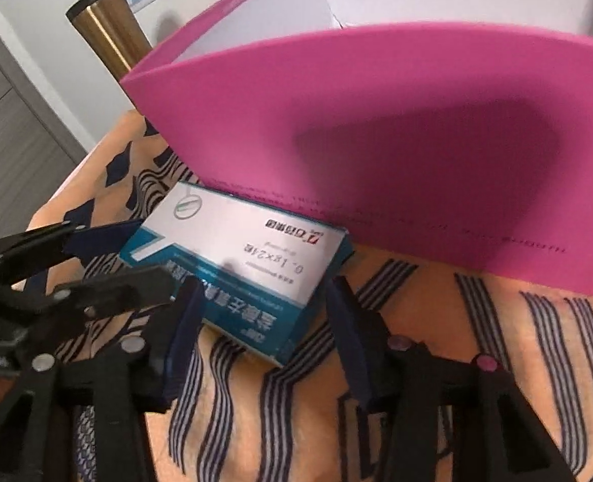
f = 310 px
depth difference (point (359,346) farther than point (486,401)):
25 millimeters.
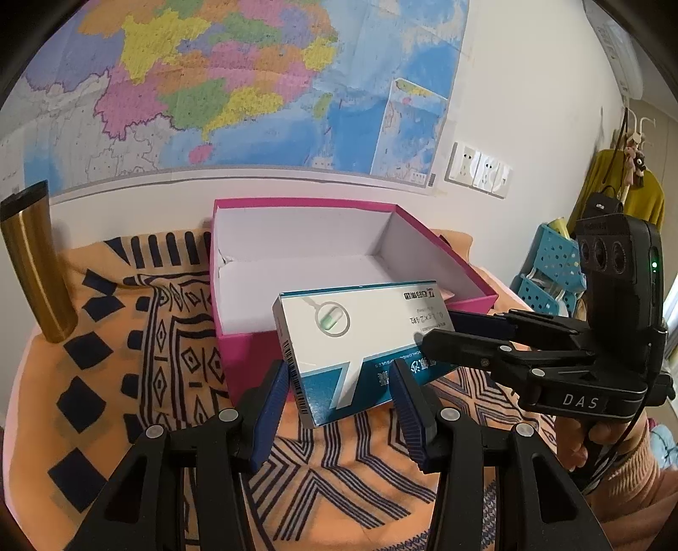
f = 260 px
depth difference (point (176,290) farther than point (290,449)):
113 millimeters.
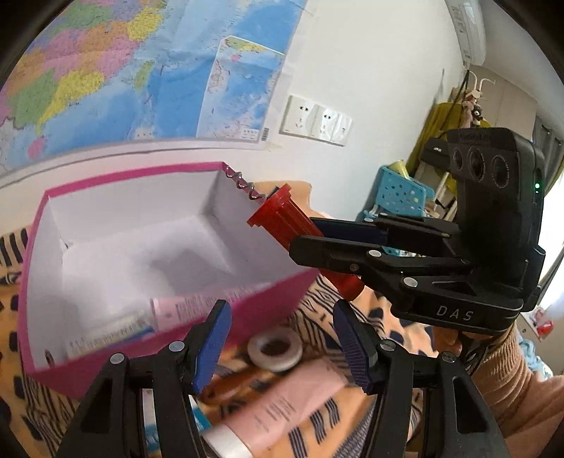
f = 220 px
depth difference (point (375,137) farther than point (170,323)):
460 millimeters.
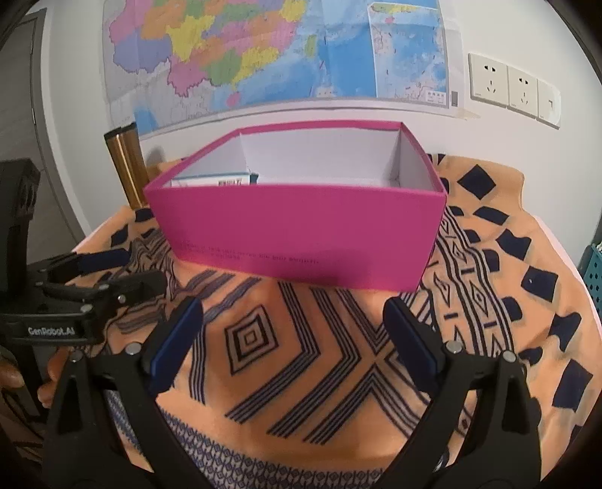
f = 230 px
depth difference (point (248,85) farther than point (485,269)):
195 millimeters.
